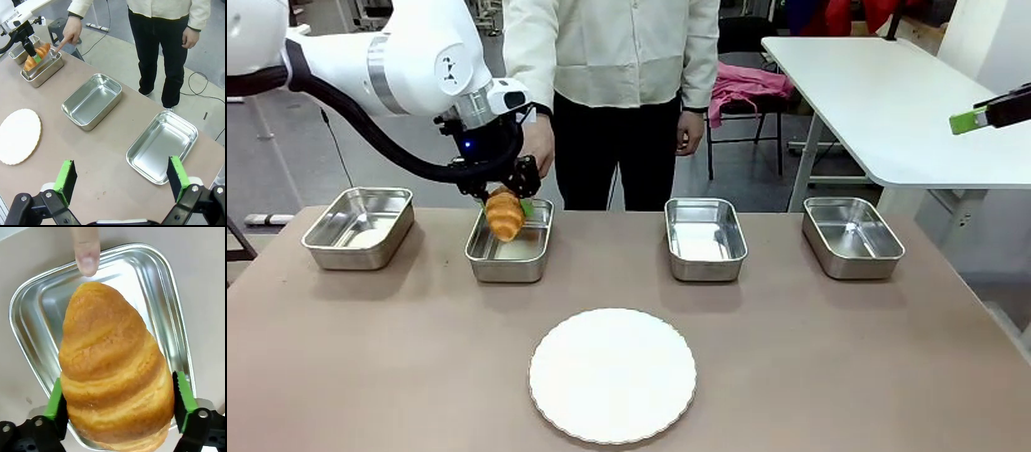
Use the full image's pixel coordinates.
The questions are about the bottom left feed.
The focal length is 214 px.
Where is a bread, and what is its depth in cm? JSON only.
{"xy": [113, 371], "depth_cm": 10.2}
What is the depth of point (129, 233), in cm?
19.2
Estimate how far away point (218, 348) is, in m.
0.245
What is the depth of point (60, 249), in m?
0.190
